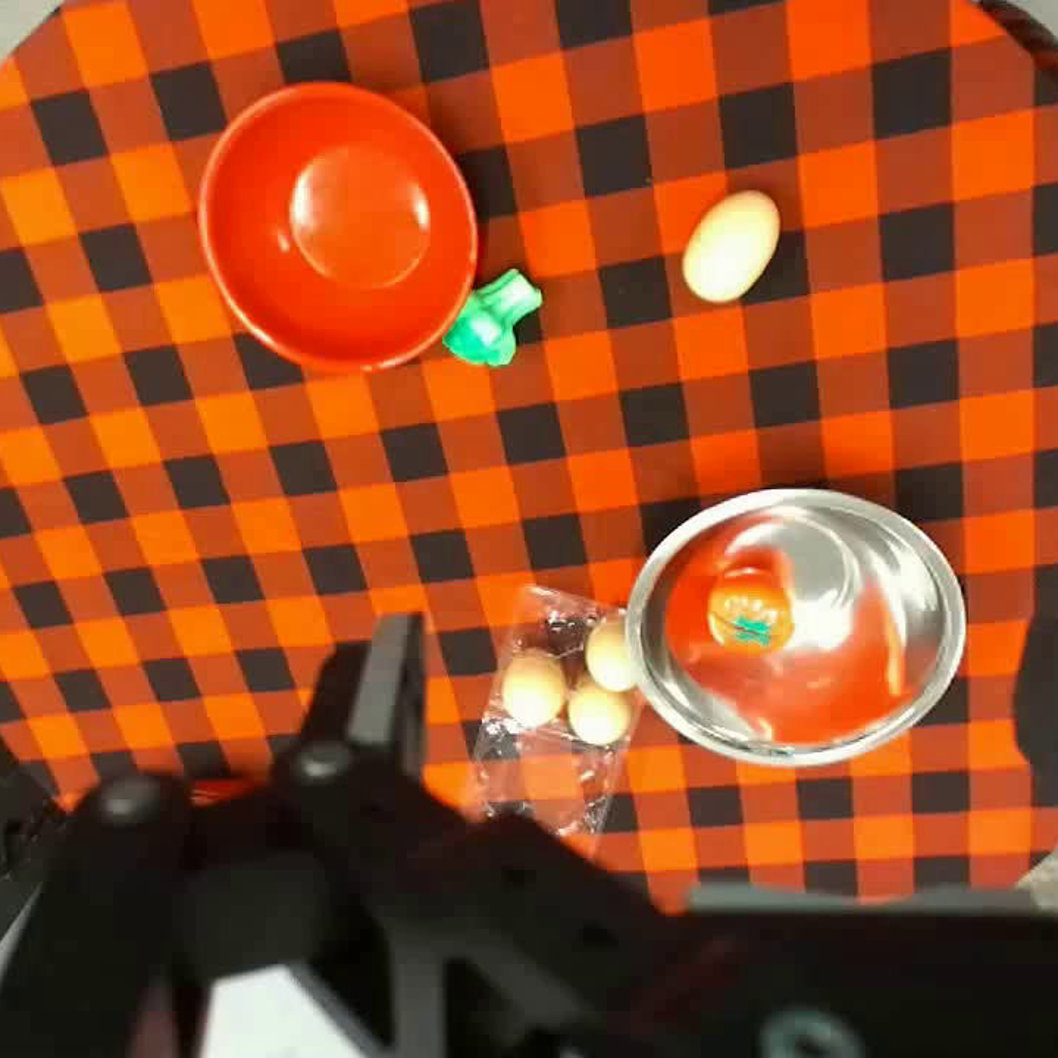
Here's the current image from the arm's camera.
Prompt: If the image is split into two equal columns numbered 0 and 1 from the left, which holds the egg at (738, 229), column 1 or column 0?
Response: Column 1

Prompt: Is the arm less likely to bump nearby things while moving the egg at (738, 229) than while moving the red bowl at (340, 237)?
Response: Yes

